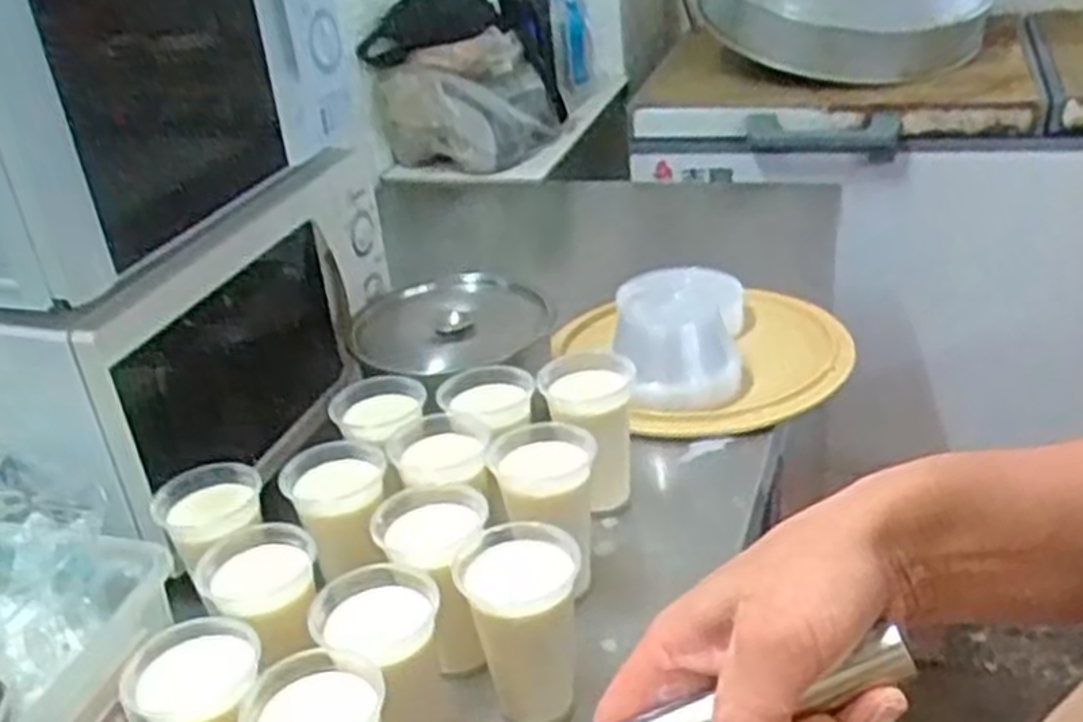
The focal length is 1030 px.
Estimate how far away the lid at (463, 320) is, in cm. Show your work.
Edge pixels: (349, 336), (551, 316)
Real span ~ 21.9 cm
Span in pixels = sqrt((551 - 349)**2 + (336 - 316)**2) = 203 px
Depth = focal length * real span / span in pixels = 1030 * 21.9 / 203 = 111.1 cm
